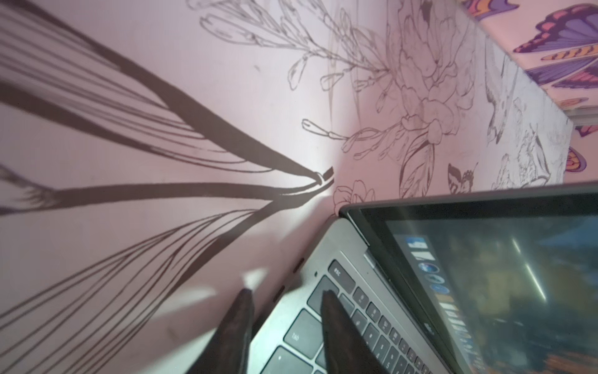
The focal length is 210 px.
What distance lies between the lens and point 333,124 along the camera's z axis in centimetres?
11.0

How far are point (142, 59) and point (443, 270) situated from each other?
0.511 ft

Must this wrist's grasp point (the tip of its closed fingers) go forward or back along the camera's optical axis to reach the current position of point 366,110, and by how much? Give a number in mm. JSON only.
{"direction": "forward", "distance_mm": 27}

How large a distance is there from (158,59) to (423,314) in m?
0.210

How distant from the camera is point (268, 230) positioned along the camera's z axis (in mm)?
96

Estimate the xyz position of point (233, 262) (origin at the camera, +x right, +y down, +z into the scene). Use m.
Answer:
(-0.024, 0.032, 0.089)

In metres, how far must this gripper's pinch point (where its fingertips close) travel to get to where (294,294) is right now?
0.004

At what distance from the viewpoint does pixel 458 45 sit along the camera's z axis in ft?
0.568

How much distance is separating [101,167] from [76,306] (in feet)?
0.133

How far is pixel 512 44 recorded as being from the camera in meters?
0.250

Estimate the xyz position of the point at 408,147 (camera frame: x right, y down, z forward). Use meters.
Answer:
(0.085, -0.024, 0.149)

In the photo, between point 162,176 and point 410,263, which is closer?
point 162,176

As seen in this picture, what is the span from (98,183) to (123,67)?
0.111ft

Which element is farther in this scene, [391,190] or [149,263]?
[391,190]

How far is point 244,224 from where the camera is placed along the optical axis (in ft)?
0.295

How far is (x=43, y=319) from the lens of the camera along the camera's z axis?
0.061m

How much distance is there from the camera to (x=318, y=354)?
0.363ft

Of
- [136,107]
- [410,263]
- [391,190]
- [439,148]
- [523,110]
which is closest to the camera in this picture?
[136,107]

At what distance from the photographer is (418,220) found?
0.094 m

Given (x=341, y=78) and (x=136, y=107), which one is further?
(x=341, y=78)

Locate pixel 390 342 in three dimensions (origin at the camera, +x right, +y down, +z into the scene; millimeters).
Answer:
(71, 105, 147)

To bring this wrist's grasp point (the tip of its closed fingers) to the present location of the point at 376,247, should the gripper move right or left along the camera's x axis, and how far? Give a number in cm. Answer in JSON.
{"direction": "right", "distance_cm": 5.0}

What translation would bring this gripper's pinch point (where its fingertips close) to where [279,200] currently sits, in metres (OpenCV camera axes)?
(-0.005, -0.043, 0.003)

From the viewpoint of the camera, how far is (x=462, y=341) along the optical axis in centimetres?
15.8

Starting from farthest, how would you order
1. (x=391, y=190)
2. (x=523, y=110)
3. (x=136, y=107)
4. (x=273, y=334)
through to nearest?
(x=523, y=110)
(x=391, y=190)
(x=273, y=334)
(x=136, y=107)

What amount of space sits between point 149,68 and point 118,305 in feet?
0.241

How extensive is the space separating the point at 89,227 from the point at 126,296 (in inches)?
0.98
